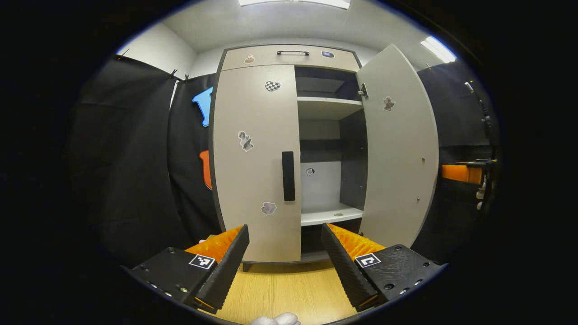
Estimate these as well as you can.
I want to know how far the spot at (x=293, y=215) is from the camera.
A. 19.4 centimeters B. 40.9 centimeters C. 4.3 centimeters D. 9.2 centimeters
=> B
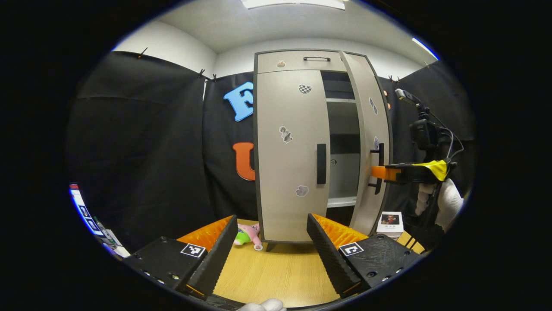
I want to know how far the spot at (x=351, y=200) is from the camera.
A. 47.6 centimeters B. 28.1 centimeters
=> A
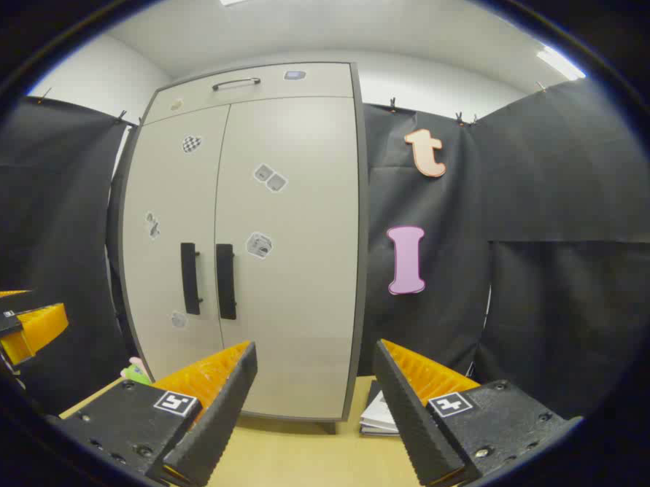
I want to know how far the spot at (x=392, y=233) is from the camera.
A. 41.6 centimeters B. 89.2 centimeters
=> B
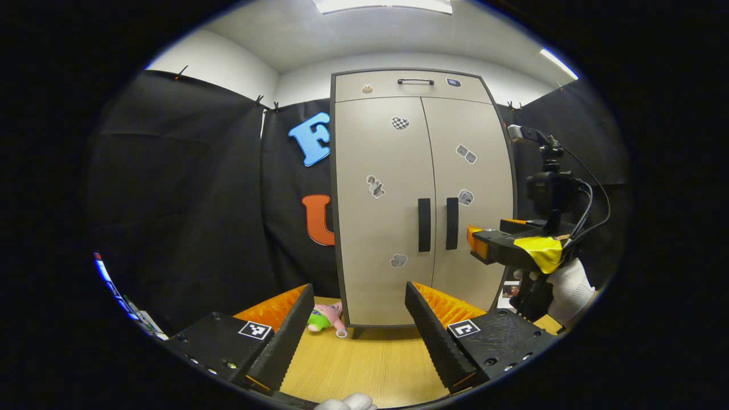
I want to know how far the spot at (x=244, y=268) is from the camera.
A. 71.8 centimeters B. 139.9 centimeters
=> A
